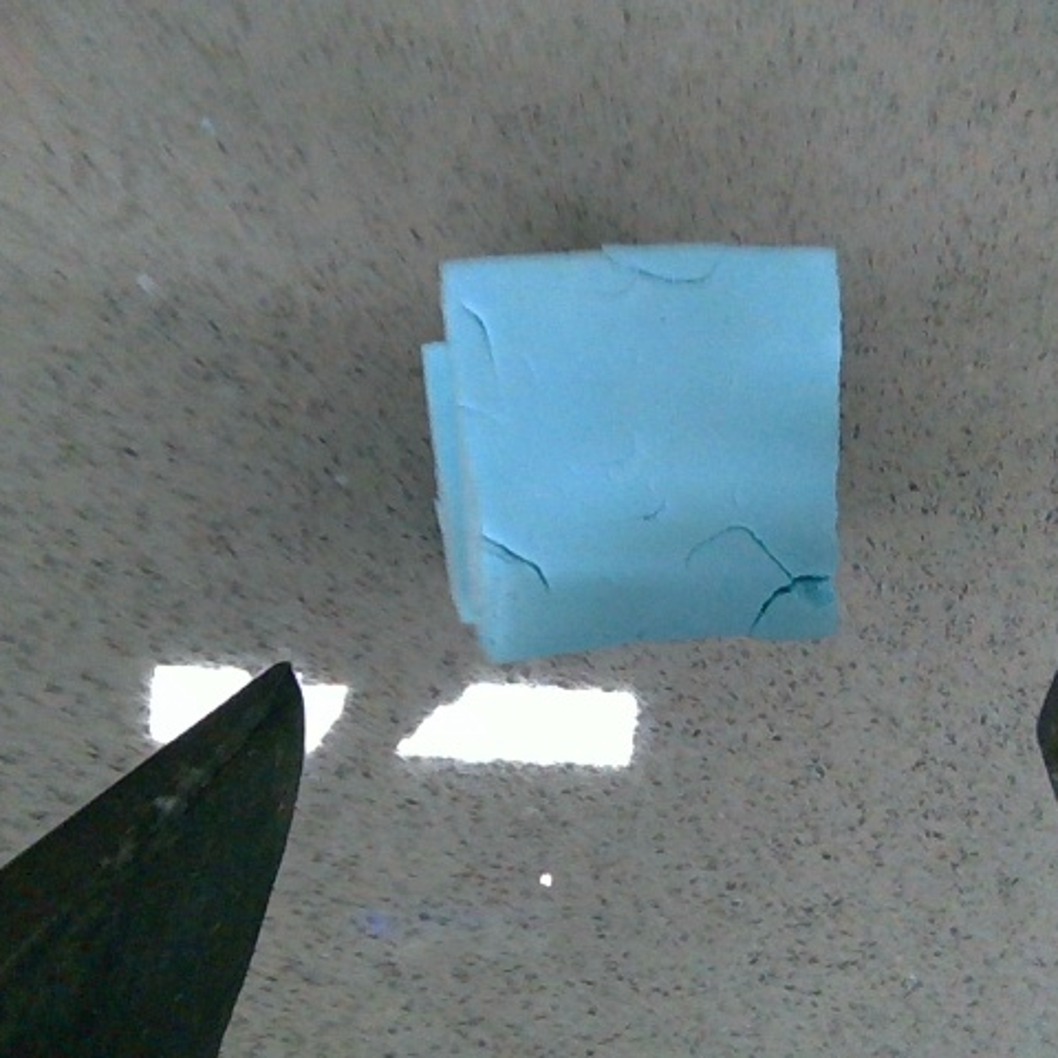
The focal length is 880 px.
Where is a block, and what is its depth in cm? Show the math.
Position in the image: (635, 397)
Opposite edges: (625, 248), (655, 639)
Size in the image = √((655 − 625)² + (639 − 248)²) = 392 px
Real size ≈ 5.9 cm
Depth = focal length × real size ÷ size in the image = 880 × 5.9 ÷ 392 = 13.2 cm
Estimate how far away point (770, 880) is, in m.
0.268
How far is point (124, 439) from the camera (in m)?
0.229
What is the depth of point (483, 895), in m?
0.253
